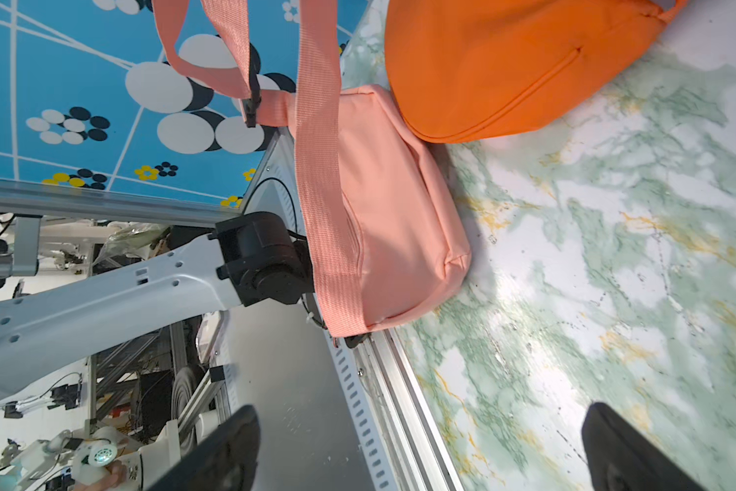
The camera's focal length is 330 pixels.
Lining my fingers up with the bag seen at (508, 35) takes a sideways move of 3.1 in to the right.
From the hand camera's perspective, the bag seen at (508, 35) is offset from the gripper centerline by 4.1 in up.
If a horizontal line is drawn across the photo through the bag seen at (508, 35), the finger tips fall below it.
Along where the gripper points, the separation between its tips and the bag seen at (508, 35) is 10.4 in.
